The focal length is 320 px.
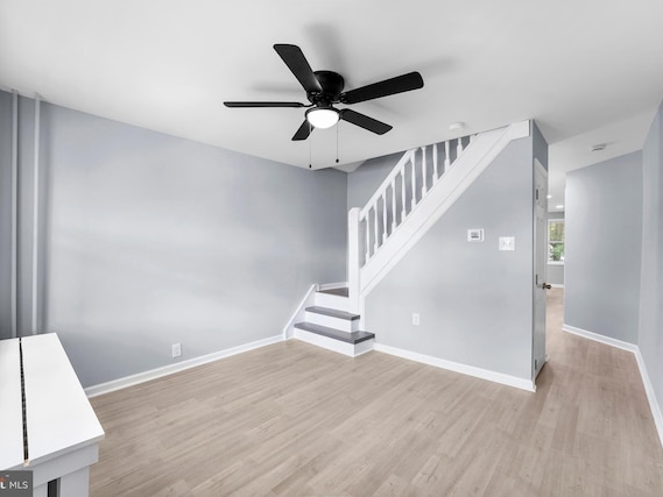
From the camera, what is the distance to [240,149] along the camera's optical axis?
360cm

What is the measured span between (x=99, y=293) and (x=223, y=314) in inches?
48.3

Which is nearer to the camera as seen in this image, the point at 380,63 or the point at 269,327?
the point at 380,63

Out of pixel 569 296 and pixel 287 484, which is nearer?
pixel 287 484

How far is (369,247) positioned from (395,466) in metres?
2.86

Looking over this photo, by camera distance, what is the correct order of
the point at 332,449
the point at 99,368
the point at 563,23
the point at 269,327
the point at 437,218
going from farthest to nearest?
1. the point at 269,327
2. the point at 437,218
3. the point at 99,368
4. the point at 332,449
5. the point at 563,23

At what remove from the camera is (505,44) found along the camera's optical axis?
5.80ft

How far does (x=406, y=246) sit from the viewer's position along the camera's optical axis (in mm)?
3713

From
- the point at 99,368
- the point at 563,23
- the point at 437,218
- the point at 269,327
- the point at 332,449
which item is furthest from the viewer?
the point at 269,327

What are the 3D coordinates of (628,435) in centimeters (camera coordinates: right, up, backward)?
(202, -128, -220)

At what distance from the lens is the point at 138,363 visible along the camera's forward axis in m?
2.90

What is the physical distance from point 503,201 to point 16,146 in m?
4.04

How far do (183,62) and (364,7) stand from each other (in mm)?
1138

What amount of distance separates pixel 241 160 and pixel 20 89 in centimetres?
190

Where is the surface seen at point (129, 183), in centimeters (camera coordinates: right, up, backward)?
(-183, 59, -284)

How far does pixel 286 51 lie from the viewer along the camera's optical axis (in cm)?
143

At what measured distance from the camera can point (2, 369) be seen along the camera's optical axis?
1513 mm

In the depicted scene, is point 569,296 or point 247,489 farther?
point 569,296

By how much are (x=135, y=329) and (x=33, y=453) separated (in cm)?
223

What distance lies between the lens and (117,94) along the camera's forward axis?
230 cm

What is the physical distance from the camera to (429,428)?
225 centimetres

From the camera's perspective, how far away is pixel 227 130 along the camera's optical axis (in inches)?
119

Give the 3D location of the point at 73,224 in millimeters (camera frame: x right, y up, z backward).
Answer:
(-2112, 200, -2549)
